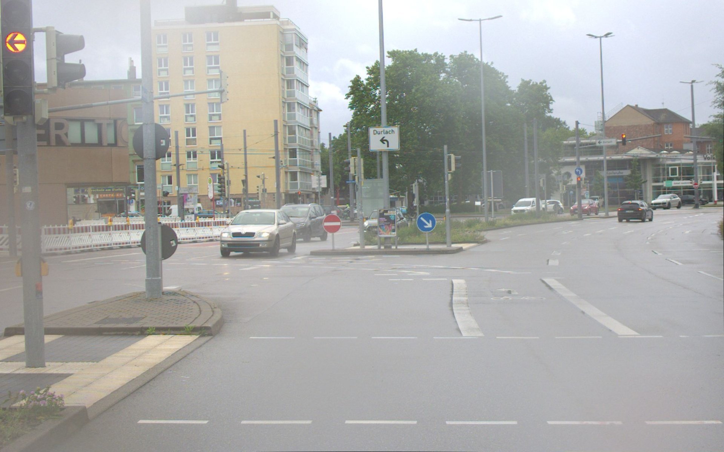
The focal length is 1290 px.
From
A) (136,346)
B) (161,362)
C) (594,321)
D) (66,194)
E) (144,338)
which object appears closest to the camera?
(161,362)

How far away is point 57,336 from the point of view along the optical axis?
49.4 ft

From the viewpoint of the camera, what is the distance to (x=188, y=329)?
49.4 feet

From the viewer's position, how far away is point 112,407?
979 centimetres

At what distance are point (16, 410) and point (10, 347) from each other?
5134 mm

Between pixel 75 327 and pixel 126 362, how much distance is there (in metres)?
2.84

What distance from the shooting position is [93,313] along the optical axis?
56.4 ft

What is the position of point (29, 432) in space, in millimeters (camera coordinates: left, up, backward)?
(2095, -1337, -8205)

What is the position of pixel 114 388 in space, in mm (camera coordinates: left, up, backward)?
(2076, -1402, -10936)

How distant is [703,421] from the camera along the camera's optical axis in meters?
9.18

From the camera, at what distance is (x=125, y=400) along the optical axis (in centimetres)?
1017

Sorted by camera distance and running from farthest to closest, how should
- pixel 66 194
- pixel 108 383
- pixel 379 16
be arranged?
pixel 66 194
pixel 379 16
pixel 108 383

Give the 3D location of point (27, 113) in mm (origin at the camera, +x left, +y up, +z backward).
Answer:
(12138, 3911, -47270)

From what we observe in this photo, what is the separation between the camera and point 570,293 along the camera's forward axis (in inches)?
872

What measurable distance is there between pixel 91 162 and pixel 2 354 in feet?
168

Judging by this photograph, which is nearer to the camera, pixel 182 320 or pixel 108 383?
pixel 108 383

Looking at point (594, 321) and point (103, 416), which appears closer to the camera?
point (103, 416)

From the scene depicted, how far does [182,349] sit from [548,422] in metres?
5.57

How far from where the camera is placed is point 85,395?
10380mm

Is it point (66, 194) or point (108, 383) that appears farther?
point (66, 194)

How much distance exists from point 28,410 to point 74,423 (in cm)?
32

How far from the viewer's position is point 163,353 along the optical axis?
43.6 feet

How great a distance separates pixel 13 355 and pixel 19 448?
5.87 metres
